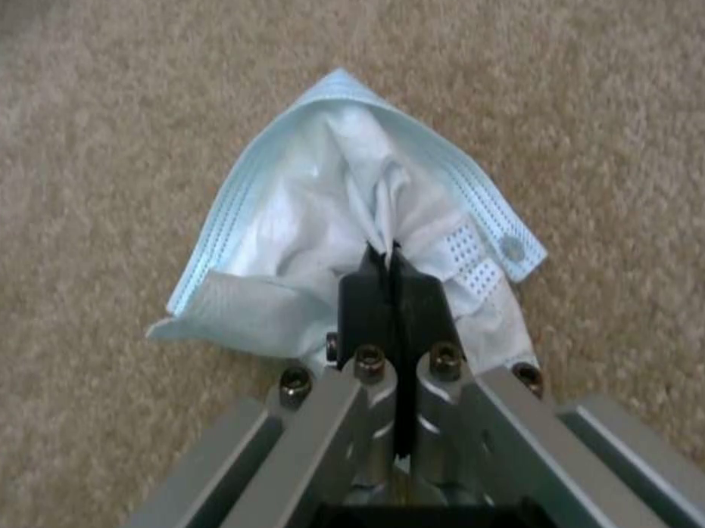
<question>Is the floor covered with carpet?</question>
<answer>Yes, the floor is covered with carpet.</answer>
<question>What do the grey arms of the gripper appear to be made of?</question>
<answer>Metal</answer>
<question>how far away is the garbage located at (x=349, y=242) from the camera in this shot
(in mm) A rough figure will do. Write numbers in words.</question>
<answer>One hundred thirty-six millimetres.</answer>
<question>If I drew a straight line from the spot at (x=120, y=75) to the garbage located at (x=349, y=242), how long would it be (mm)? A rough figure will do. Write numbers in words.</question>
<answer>One hundred thirty-eight millimetres.</answer>
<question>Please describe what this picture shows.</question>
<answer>A robotic gripper with black fingertips is pinching a crumpled white and light blue disposable face mask on a beige carpet.</answer>
